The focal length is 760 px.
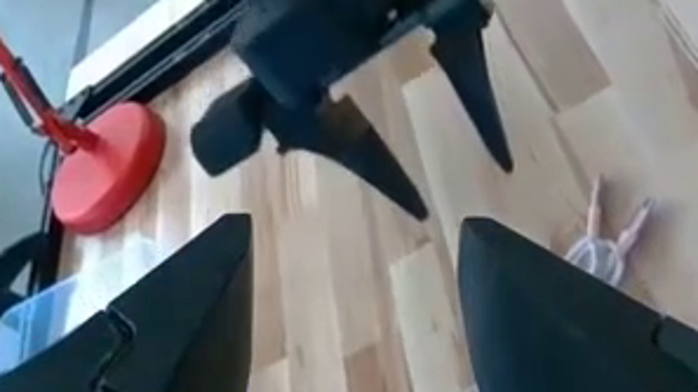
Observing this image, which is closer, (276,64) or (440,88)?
(276,64)

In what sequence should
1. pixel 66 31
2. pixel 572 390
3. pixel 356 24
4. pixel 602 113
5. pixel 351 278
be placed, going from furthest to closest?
pixel 66 31, pixel 351 278, pixel 602 113, pixel 356 24, pixel 572 390

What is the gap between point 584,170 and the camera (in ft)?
1.528

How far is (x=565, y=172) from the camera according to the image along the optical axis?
1.547 ft

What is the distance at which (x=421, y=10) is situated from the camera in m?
0.330

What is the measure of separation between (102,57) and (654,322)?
0.984 meters

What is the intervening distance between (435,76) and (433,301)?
0.186 metres

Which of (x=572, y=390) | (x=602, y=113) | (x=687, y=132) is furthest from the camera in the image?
(x=602, y=113)

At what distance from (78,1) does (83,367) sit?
413.9 cm

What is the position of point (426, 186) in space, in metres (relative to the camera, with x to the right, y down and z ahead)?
(0.053, -0.007, 0.535)

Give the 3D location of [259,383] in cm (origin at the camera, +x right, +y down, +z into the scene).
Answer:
(-6.3, 12.9, 53.5)

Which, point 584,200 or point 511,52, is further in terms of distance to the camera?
point 511,52

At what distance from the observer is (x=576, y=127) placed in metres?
0.482

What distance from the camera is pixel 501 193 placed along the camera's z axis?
19.38 inches

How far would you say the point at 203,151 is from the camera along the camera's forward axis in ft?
1.180

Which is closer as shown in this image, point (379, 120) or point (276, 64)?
point (276, 64)

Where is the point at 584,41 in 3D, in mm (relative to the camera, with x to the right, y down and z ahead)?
(156, -104, 514)

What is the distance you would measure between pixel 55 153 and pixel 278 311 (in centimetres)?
45.2

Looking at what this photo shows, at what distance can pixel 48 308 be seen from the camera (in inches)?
28.59

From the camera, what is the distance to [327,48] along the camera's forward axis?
1.032 ft

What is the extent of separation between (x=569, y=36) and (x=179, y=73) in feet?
1.487

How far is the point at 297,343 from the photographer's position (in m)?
0.532

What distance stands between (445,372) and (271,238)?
0.201 meters
